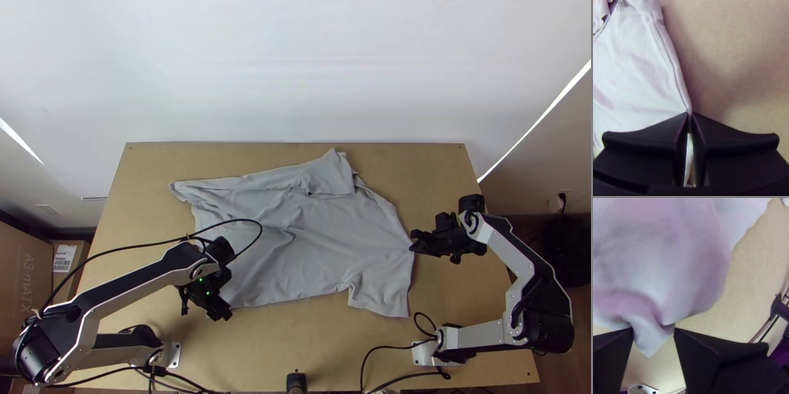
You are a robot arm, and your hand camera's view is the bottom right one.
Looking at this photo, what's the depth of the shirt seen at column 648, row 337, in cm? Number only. 10.3
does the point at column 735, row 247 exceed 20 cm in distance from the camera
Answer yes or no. No
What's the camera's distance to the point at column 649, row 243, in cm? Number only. 8.3
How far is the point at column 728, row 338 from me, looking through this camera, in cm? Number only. 18.6
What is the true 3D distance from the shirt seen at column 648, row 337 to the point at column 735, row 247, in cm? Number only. 12.7
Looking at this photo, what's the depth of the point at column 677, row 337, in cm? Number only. 9.9
